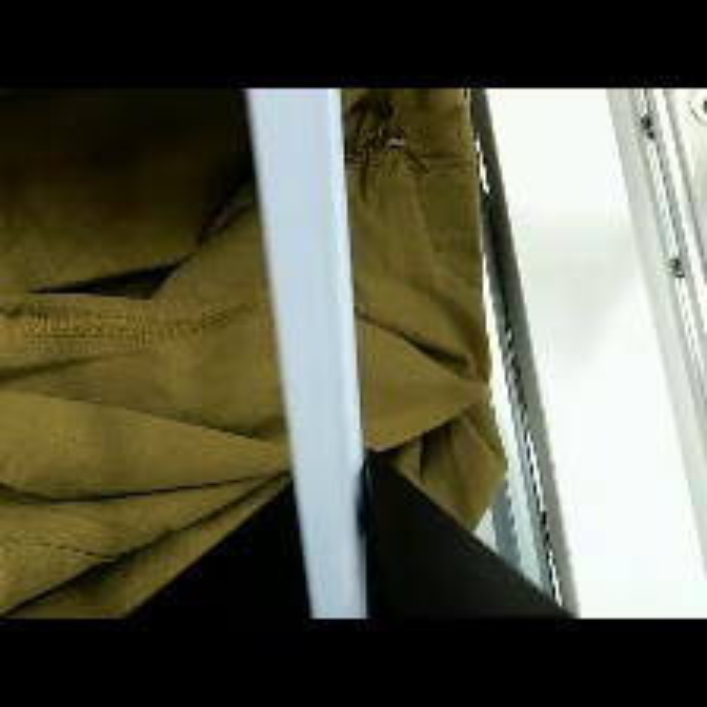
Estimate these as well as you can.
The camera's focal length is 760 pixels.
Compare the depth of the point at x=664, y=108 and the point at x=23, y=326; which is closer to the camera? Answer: the point at x=23, y=326
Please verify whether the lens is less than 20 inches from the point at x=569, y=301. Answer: yes
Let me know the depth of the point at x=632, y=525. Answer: approximately 12.6 inches
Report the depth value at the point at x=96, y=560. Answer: approximately 8.0 inches
